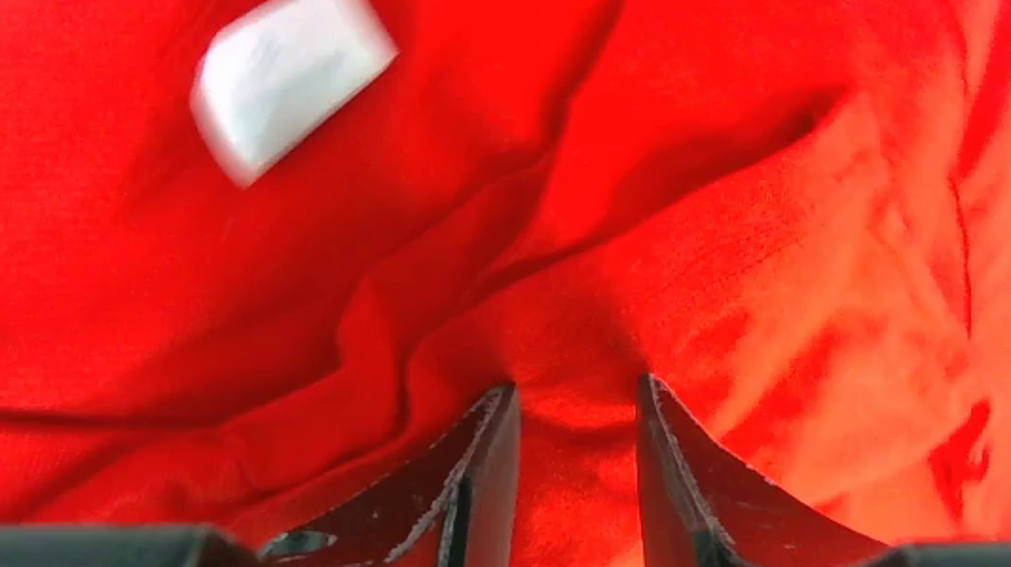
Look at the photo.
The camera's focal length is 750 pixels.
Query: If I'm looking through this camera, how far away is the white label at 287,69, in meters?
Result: roughly 0.117 meters
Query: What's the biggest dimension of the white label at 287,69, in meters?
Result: roughly 0.034 meters
